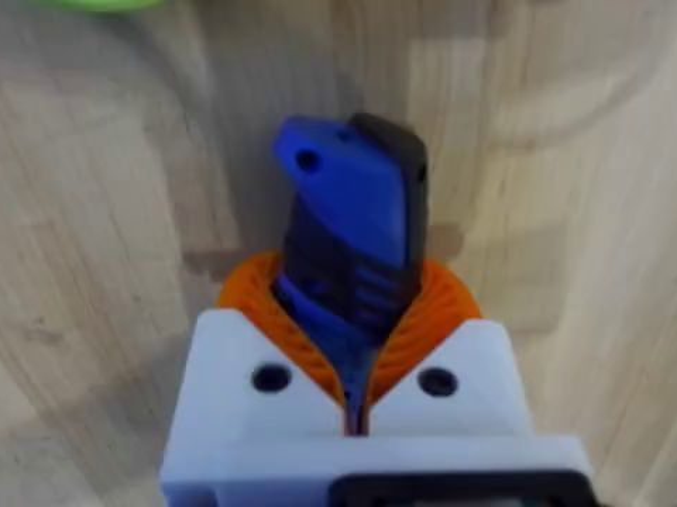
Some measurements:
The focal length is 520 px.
Give the 3D distance separating the point at column 14, row 397 and the point at column 257, row 375.
(A) 25.1 cm
(B) 15.1 cm

B

Of the point at column 14, row 397 and the point at column 659, row 120, which lies nearer to the camera?
(A) the point at column 14, row 397
(B) the point at column 659, row 120

B

The point at column 154, row 352 is how far from the camera?
(A) 33.4 cm
(B) 21.0 cm

B

What is the depth value of the point at column 257, row 375?
(A) 12.1 cm
(B) 93.1 cm
(C) 47.2 cm
(D) 23.9 cm

A

depth of the point at column 264, row 283
(A) 37.8 cm
(B) 16.3 cm
(C) 24.8 cm

B

How far off is the point at column 31, row 119 from whoever took this picture?
(A) 9.6 cm
(B) 36.1 cm
(C) 23.2 cm
(D) 14.9 cm

D

How far from the camera would you say the point at column 93, row 413 is?
(A) 22.6 cm
(B) 47.6 cm

A

